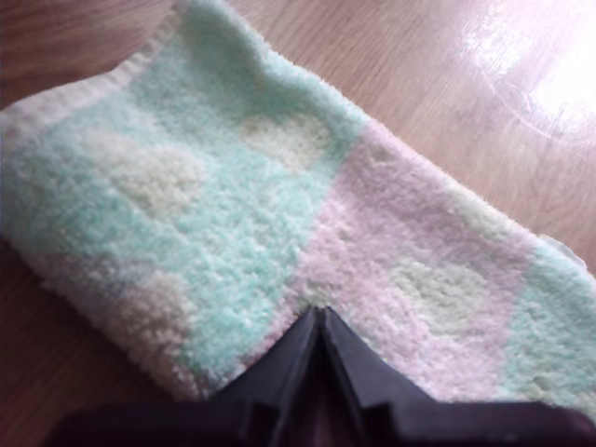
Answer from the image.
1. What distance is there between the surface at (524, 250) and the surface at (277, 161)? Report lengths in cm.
9.4 centimeters
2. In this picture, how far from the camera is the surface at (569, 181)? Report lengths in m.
0.232 meters
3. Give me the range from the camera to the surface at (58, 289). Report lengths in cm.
11.2 centimeters
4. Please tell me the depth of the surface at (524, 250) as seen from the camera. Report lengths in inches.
6.0 inches
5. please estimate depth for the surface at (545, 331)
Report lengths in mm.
146 millimeters
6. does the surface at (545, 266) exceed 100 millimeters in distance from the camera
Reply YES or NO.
YES
